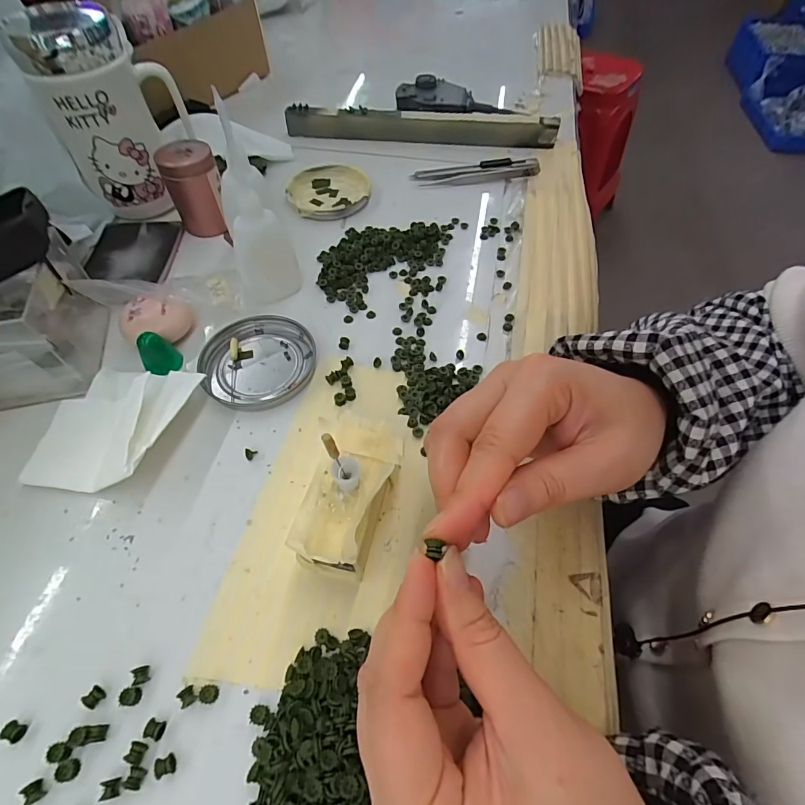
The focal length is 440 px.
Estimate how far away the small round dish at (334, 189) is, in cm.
42.7
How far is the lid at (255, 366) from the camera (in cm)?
30.8
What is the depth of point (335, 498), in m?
0.21
